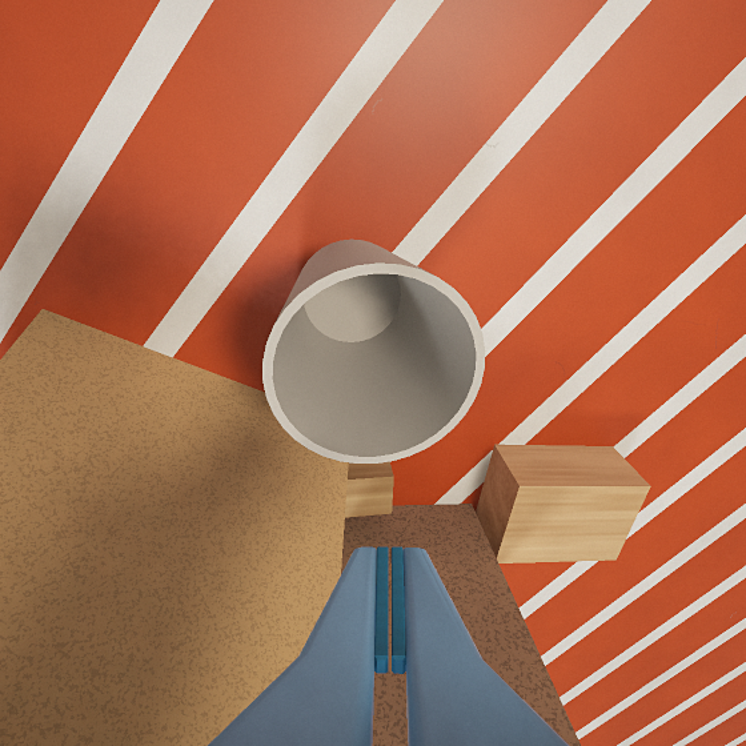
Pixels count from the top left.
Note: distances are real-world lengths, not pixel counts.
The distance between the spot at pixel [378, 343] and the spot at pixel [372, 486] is 73mm.
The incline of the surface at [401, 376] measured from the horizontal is 82 deg.
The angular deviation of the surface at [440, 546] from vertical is 0 deg.
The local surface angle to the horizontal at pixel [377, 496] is 0 deg.
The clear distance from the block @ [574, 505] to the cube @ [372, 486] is 59mm.
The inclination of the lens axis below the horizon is 61 deg.
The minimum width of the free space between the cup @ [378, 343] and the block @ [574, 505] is 89mm.
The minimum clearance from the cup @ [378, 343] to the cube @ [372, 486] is 57mm.
